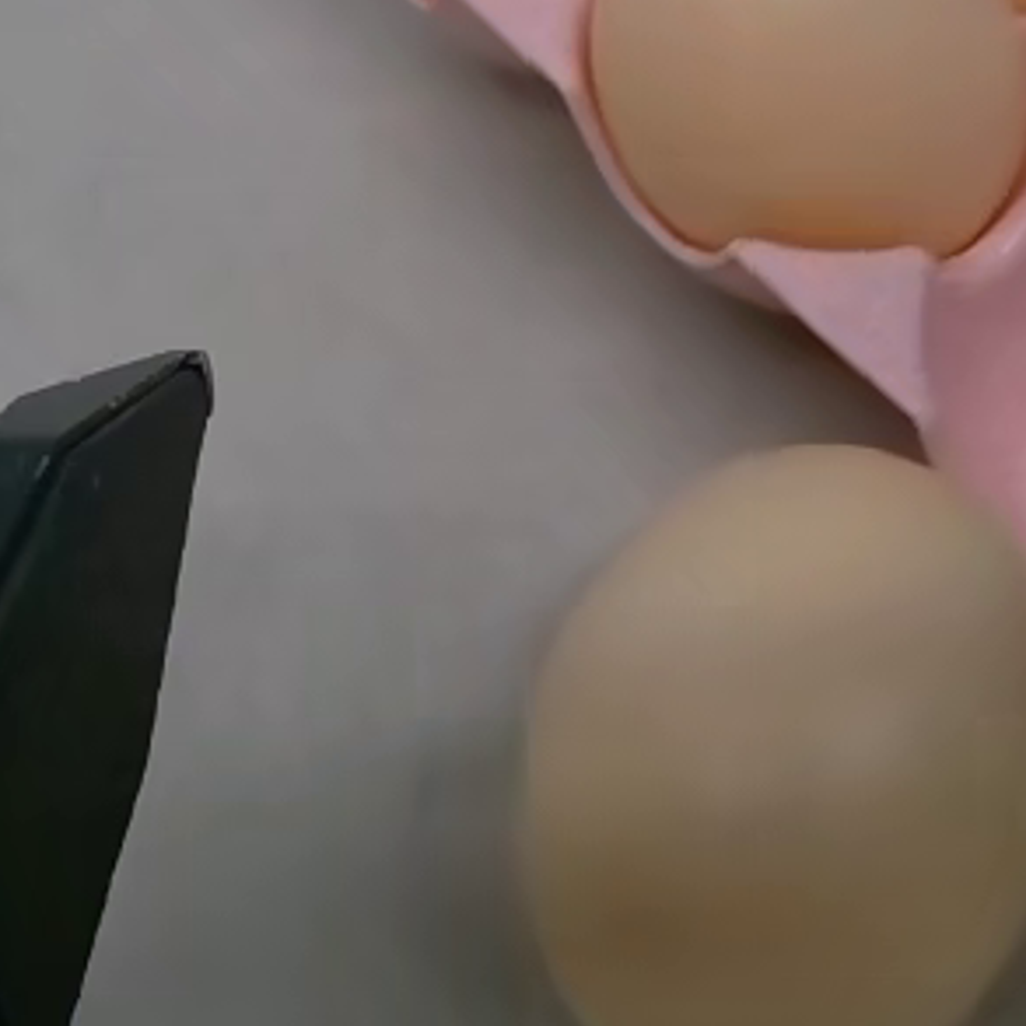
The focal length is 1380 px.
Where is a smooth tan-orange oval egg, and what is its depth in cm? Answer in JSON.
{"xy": [803, 36], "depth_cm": 11.2}
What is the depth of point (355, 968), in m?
0.101
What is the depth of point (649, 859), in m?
0.089
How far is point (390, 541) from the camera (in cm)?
12.4
